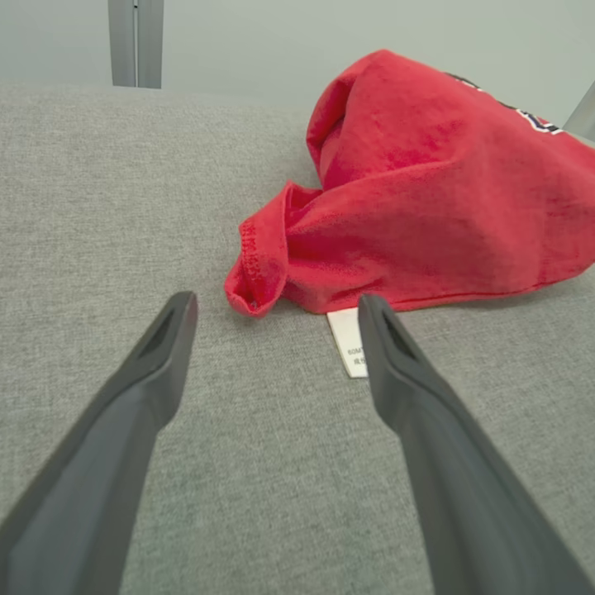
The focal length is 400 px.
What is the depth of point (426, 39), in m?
0.70
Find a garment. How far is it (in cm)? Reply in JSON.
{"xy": [472, 205], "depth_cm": 16.3}
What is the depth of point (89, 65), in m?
0.58
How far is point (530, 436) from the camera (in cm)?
16.3
